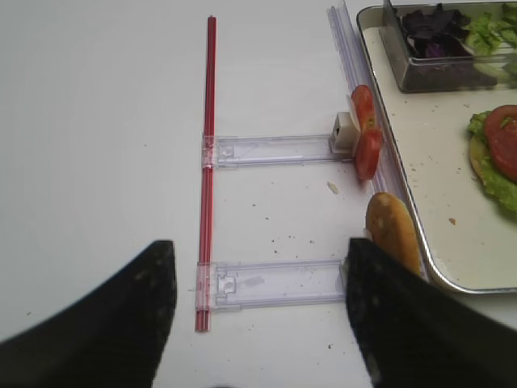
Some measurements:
Operator: How far do the arm's fingertips sit from the red strip (cm)? A rough figure will do. Leave out the unit.
Robot: 27
Operator: Looking at the image, is the tray near (467, 238) situated on the gripper's left or right?
Robot: right
Operator: How far is the red tomato slice near (502, 137) from me, looking through this camera (cm)? A rough figure will do. Leave out the unit.
Robot: 37
Operator: How much does the wrist need to advance for the fingertips to be even with the tray near (467, 238) (cm)? A rough figure will do. Leave out the unit.
Robot: 20
